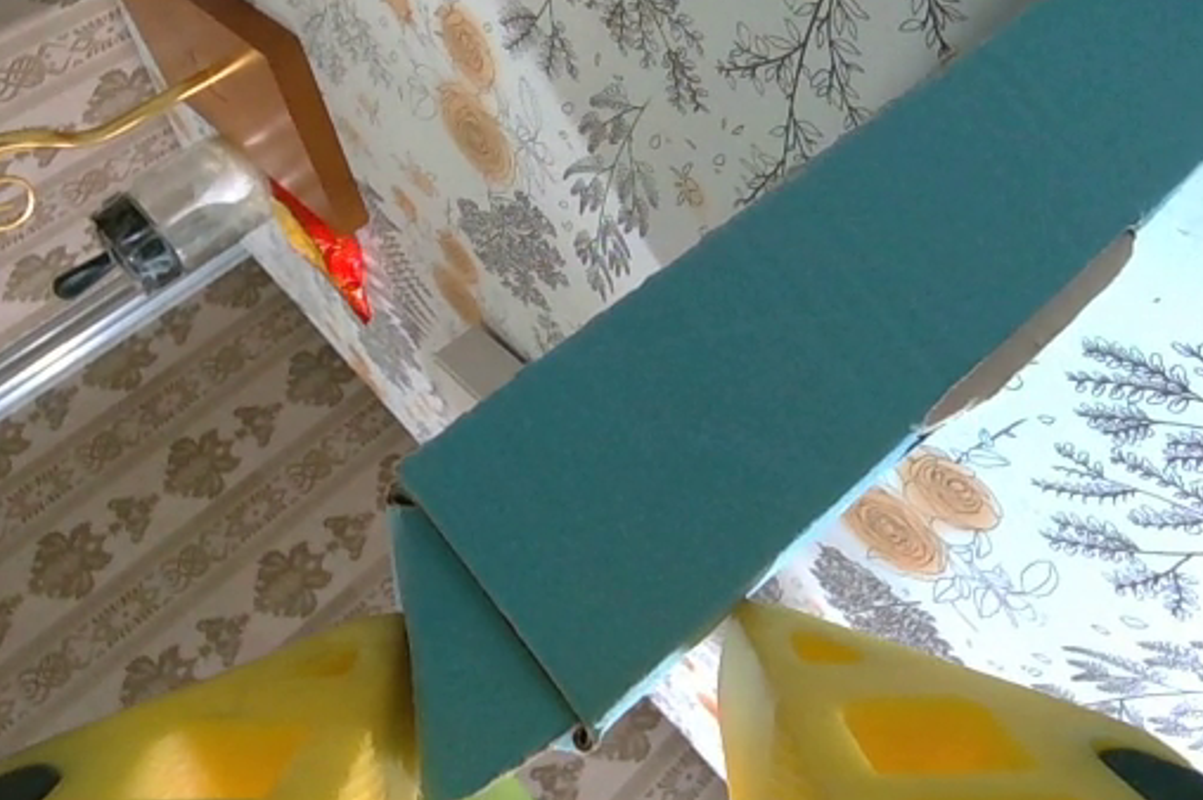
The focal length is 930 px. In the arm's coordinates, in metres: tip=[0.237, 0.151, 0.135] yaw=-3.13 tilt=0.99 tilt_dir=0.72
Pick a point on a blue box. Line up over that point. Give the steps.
Blue box: at (818, 332)
Spot straight below the gripper: (1200, 71)
Gap right in the image ≈ -0.005 m
Gap up in the image ≈ 0.015 m, after correcting for the viewing angle (in raw pixels, the point is below the landing spot)
Image right, in the arm's axes = (cos(yaw), sin(yaw)) = (cos(-3.13), sin(-3.13)) = (-1.000, -0.012)
Image up, in the arm's axes = (-sin(yaw), cos(yaw)) = (0.012, -1.000)
Move = gap right · image right + gap up · image up = -0.005 · (-1.000, -0.012) + 0.015 · (0.012, -1.000) = (0.005, -0.015) m
New position = tip + move = (0.237, 0.151) + (0.005, -0.015) = (0.242, 0.136) m
Distance to move = √(0.005² + (-0.015)²) = 0.016 m
Already lined up (within 0.02 m)? 0.016 < 0.02, so yes
